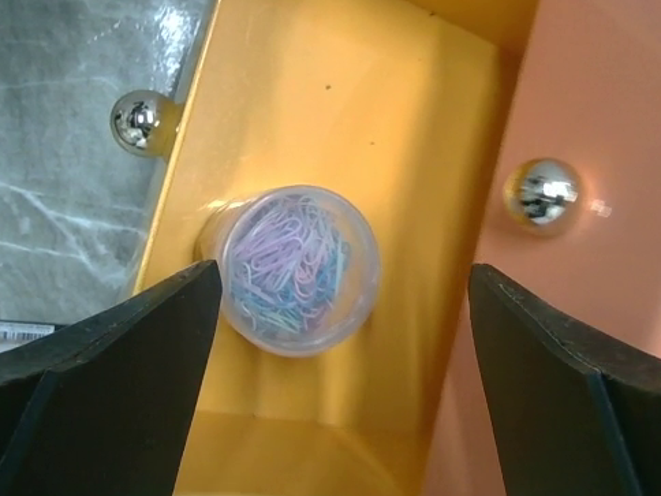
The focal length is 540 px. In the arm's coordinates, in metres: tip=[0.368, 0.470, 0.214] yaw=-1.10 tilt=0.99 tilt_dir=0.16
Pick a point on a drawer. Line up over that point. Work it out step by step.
Drawer: at (350, 101)
Spot straight below the gripper: (298, 266)
Error right in the image ~ 0.040 m
Error up in the image ~ 0.073 m
Image right, in the arm's axes = (cos(yaw), sin(yaw)) = (cos(-1.10), sin(-1.10)) = (0.454, -0.891)
Image up, in the arm's axes = (-sin(yaw), cos(yaw)) = (0.891, 0.454)
Move = error right * image right + error up * image up = 0.040 * (0.454, -0.891) + 0.073 * (0.891, 0.454) = (0.083, -0.002) m
Target = tip + move = (0.368, 0.470) + (0.083, -0.002) = (0.451, 0.468) m
Distance to move = sqrt(0.083**2 + (-0.002)**2) = 0.083 m
Lined up to begin with (within 0.02 m)? 0.083 >= 0.02, so no
